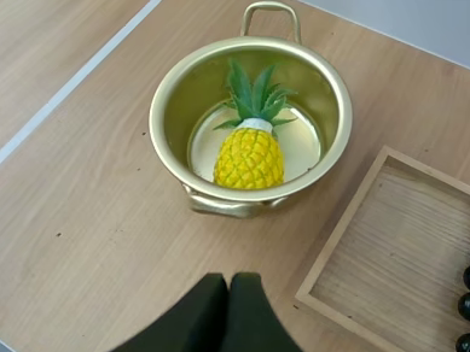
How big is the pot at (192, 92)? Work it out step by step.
Real size: about 16.5 cm
Edge pixels: (171, 171), (328, 62)
Size in pixels = sqrt((328 - 171)^2 + (171 - 62)^2) = 191 px
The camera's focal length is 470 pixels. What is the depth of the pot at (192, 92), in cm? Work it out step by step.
Distance = focal length * real size / size in pixels = 470 * 16.5 / 191 = 40.6 cm
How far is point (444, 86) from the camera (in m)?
0.486
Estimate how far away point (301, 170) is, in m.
0.434
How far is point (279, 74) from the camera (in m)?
0.442
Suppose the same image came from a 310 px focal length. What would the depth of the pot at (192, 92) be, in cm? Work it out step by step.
Distance = focal length * real size / size in pixels = 310 * 16.5 / 191 = 26.8 cm
